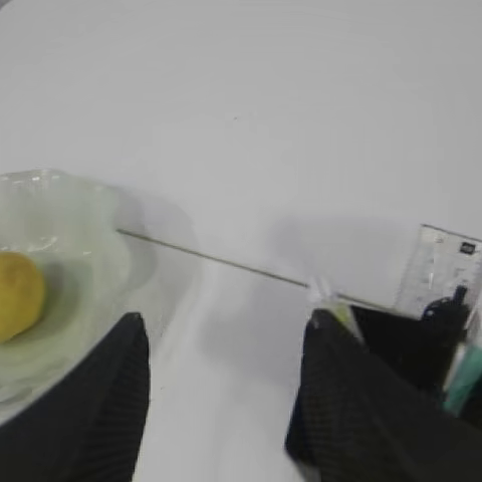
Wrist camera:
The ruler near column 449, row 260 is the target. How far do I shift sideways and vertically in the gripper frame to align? Right: 9.3cm; down: 2.4cm
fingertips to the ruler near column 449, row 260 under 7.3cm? No
